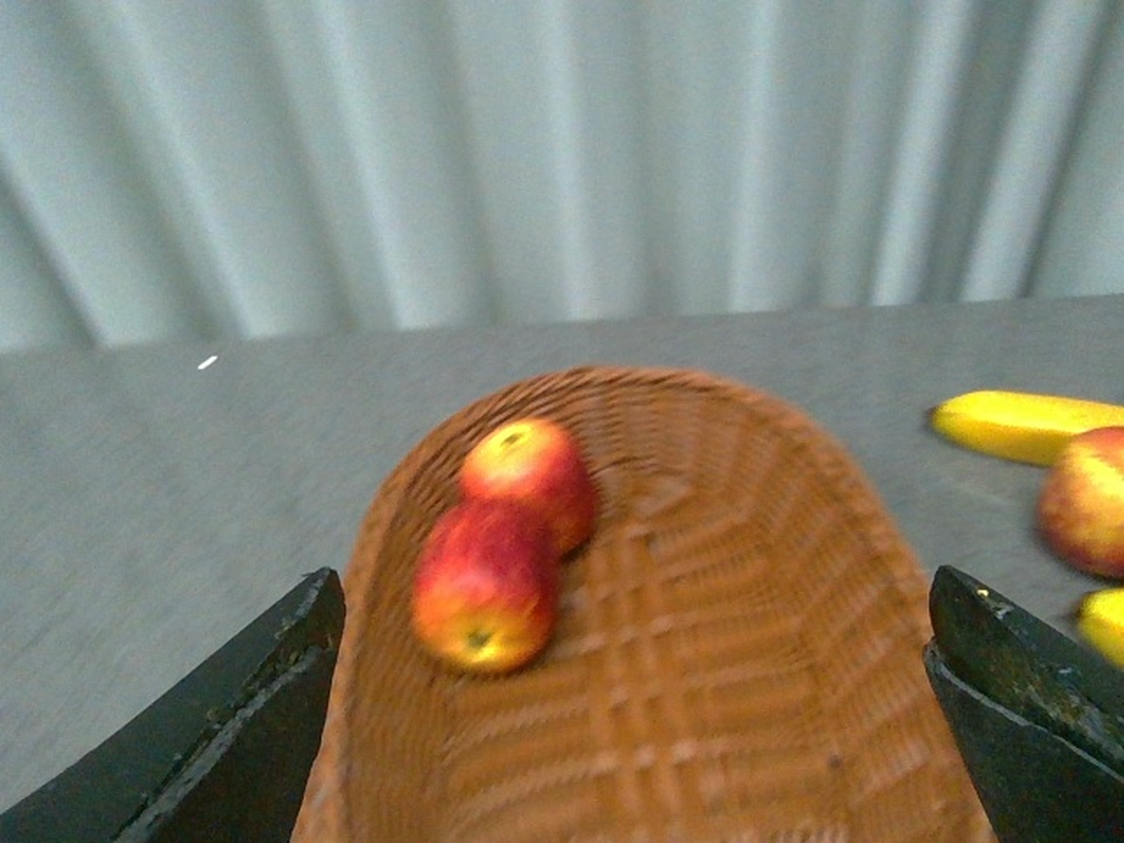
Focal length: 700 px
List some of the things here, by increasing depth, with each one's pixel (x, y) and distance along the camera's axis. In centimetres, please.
red apple: [485, 589]; 28.5 cm
yellow banana: [1100, 620]; 29.9 cm
brown wicker basket: [734, 655]; 31.1 cm
red apple: [1080, 501]; 33.0 cm
red apple: [534, 462]; 33.8 cm
yellow banana: [1033, 429]; 39.2 cm

